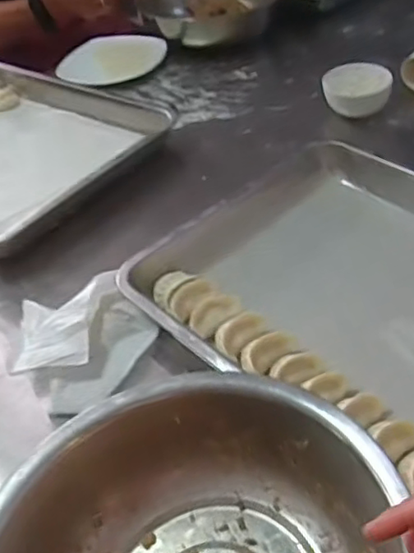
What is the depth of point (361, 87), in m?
0.862
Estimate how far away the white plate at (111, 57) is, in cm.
107.3
